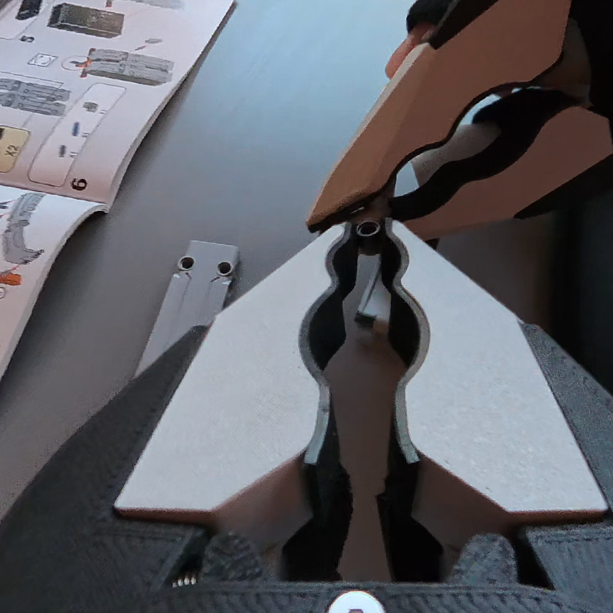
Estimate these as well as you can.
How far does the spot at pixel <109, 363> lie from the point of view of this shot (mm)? Roughly 211 mm from the viewpoint.
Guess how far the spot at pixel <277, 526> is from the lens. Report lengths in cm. Somewhere near 7.4 cm.
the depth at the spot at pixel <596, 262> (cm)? About 20.2 cm from the camera.
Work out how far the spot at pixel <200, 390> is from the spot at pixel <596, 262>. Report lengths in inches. Approximately 7.4 in.
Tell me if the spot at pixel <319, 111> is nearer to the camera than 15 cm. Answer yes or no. No
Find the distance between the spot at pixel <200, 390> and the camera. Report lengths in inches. It's 3.4 in away.
